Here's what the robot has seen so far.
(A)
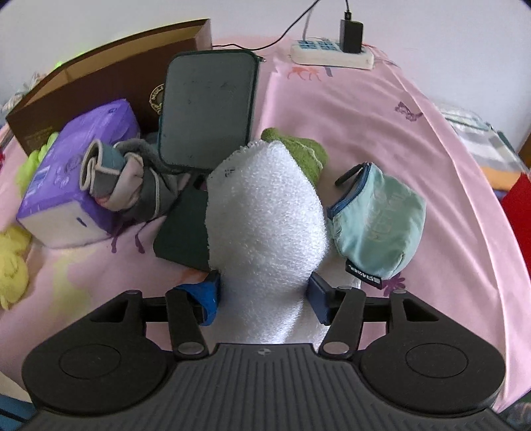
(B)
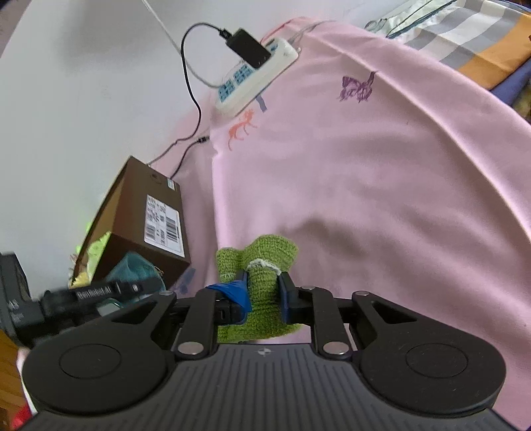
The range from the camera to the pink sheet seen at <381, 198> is 6.8 inches.
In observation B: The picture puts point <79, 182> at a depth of 24.7 inches.
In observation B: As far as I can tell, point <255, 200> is 10.7 inches from the camera.
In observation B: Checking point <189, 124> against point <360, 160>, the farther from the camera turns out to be point <189, 124>.
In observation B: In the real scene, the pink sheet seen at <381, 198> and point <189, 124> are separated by 20.0 inches, point to point.
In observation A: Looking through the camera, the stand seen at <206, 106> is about 5.8 inches away.
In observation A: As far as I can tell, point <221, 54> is 5.3 inches from the camera.
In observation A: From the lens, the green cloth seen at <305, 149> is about 8.2 inches away.
